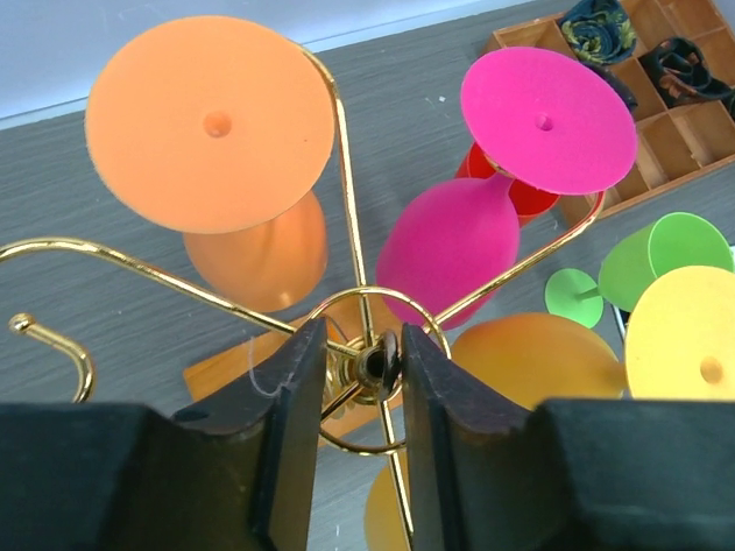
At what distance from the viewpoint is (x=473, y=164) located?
0.395m

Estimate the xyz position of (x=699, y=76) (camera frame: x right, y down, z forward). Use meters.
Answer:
(0.422, -0.253, 0.574)

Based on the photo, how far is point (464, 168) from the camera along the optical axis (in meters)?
0.375

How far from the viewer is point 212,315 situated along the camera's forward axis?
459mm

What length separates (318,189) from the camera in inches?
20.12

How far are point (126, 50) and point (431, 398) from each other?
0.458ft

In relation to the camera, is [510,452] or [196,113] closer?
[510,452]

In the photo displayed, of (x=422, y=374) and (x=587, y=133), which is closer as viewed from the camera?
(x=422, y=374)

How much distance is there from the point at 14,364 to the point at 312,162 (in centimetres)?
43.0

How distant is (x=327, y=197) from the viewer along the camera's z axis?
20.11 inches

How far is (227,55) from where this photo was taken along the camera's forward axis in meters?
0.145

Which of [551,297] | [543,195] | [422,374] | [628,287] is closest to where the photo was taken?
[422,374]

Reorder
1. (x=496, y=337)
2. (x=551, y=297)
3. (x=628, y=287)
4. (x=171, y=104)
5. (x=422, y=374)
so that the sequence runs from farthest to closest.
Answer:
(x=551, y=297) > (x=628, y=287) > (x=496, y=337) > (x=171, y=104) > (x=422, y=374)

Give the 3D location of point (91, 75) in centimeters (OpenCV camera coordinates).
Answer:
(-29.3, -21.3, 48.1)

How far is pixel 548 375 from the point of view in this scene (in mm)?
226

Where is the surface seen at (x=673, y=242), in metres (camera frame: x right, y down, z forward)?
(0.281, -0.030, 0.414)

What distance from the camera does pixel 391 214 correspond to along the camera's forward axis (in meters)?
0.519

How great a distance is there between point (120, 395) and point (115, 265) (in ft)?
0.420

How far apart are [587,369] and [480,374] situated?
0.057 metres

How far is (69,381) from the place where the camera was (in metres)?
0.421

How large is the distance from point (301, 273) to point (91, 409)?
8.47 inches

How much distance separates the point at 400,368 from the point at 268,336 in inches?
12.59

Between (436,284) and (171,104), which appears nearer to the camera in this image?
(171,104)
